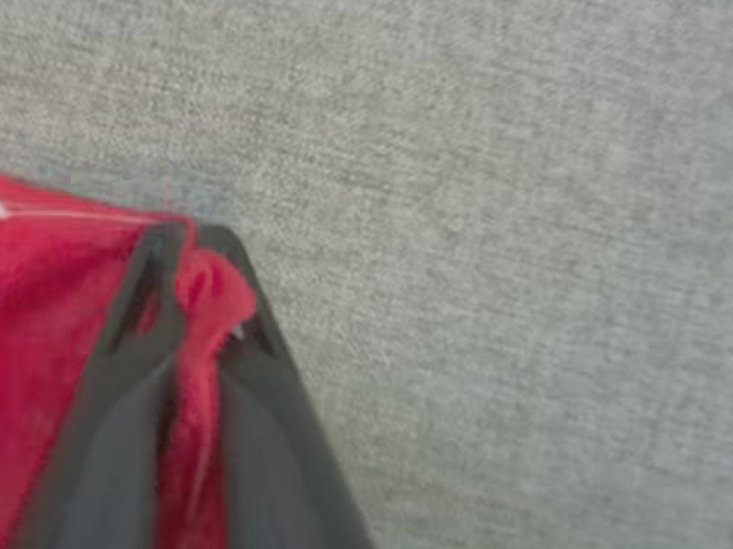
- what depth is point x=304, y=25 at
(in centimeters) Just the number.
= 10.6
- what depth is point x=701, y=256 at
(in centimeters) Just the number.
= 12.7
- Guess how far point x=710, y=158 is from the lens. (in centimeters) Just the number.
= 12.7
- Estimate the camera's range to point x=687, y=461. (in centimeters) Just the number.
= 12.8
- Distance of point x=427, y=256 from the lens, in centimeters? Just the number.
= 11.4
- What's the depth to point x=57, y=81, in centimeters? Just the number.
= 9.5
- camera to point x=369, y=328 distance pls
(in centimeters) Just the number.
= 11.1
